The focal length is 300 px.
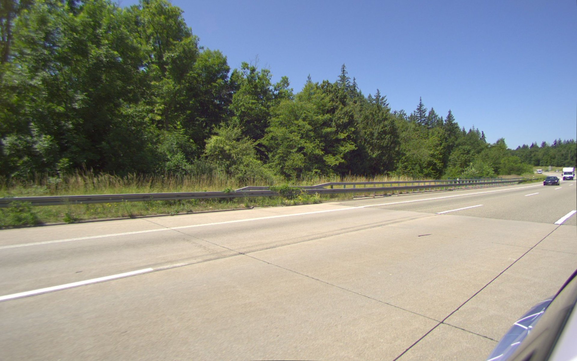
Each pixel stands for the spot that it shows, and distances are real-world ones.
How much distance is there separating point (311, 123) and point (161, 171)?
17172mm

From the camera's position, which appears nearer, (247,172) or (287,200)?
(287,200)

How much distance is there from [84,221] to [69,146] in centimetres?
670

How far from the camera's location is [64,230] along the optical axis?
8.81m

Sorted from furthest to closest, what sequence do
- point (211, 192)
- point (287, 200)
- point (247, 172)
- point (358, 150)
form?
point (358, 150)
point (247, 172)
point (287, 200)
point (211, 192)

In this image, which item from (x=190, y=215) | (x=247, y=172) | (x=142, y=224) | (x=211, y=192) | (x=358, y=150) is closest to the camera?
(x=142, y=224)

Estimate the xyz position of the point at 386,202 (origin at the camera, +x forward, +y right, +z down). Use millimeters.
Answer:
(18529, 6324, 1516)

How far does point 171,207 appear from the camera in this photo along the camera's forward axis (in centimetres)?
1259

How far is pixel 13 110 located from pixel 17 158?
7.58 feet

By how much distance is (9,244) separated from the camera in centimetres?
694

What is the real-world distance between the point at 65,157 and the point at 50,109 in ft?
10.5

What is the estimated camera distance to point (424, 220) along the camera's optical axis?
10.6m

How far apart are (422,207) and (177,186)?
1277 centimetres

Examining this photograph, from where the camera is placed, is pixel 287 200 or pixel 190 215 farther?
pixel 287 200

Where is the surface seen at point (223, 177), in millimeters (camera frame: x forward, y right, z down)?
(19189, -3965, 13)

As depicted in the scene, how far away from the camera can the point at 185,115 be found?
3523cm

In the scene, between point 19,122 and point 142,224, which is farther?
point 19,122

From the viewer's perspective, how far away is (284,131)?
113ft

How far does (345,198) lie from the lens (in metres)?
19.9

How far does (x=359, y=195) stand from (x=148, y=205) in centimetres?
1557

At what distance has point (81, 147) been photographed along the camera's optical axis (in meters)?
14.8

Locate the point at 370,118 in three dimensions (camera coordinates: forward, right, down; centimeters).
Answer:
(3999, 1156, -761)

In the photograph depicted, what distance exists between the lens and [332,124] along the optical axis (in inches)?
1145
